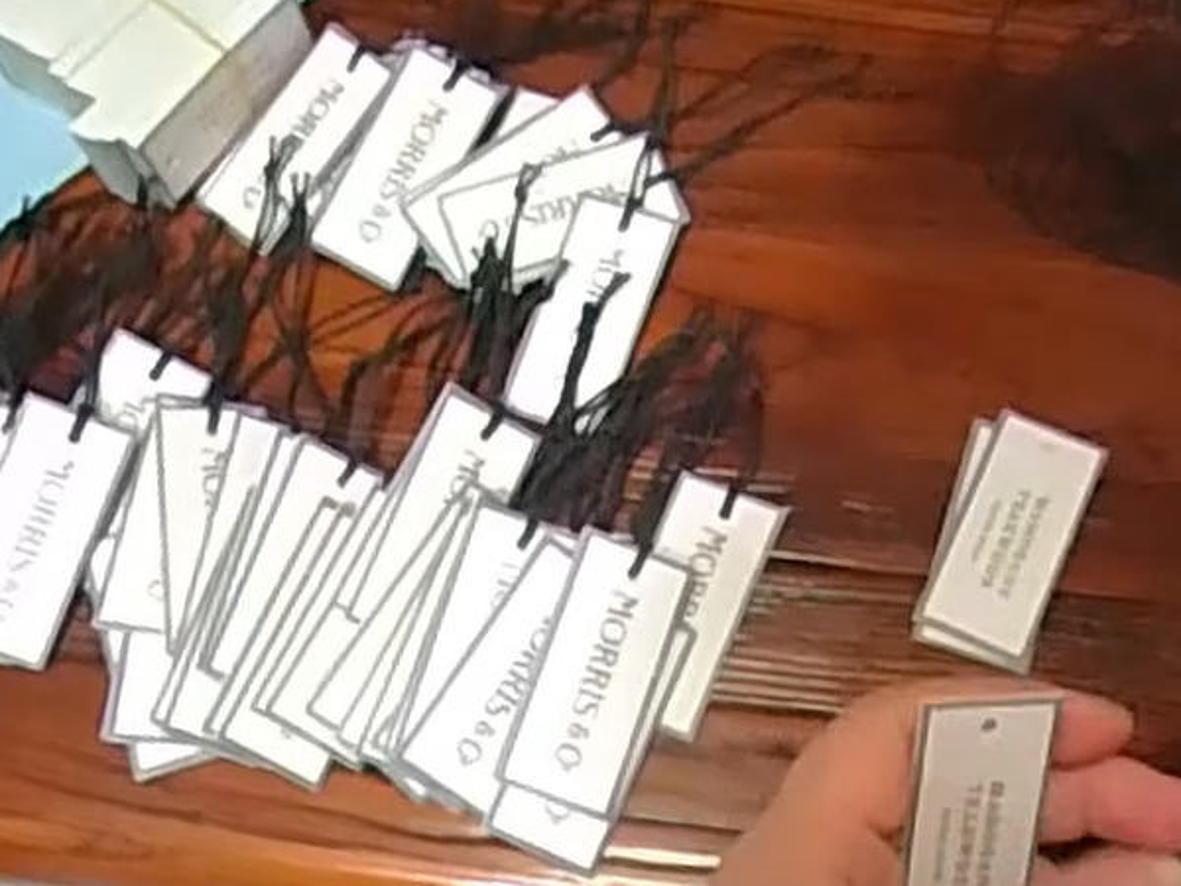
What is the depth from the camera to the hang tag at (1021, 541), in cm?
33.9
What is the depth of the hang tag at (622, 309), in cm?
35.8
